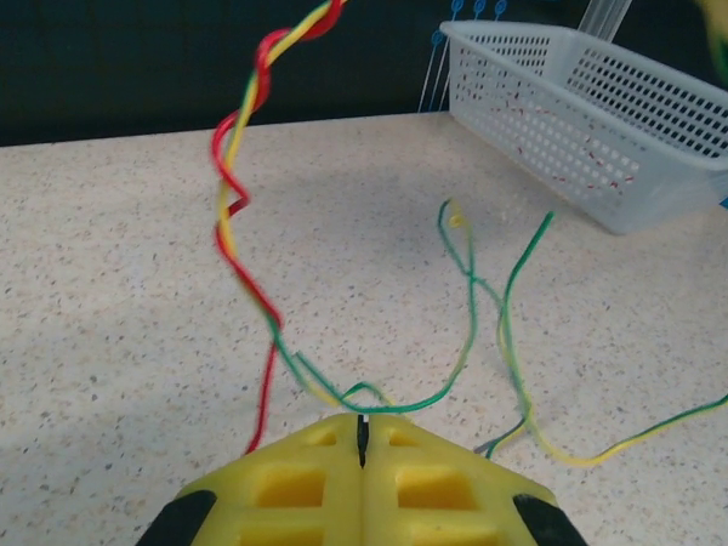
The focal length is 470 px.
Depth estimate for the surface at <113, 132>, please.
a) 0.259m
b) 0.454m
c) 0.797m
d) 1.398m
=> b
From the camera's point of view, is the surface at <564, 336> or the surface at <567, 174> farther away?
a) the surface at <564, 336>
b) the surface at <567, 174>
=> b
i need the depth for the surface at <481, 114>
a) 0.553m
b) 1.078m
=> a
From the camera, how far is the surface at <151, 177>?
a) 0.138m
b) 0.082m
c) 0.396m
d) 0.234m
=> c
Determine whether the surface at <58, 459> or the surface at <77, 197> is closer to the camera.
a) the surface at <77, 197>
b) the surface at <58, 459>
=> b
What is the Euclidean distance between the surface at <151, 177> and the surface at <564, 336>?
a) 0.354m
b) 0.628m
=> a
dist the surface at <58, 459> to the surface at <113, 132>?
a) 0.343m
b) 0.208m
=> a
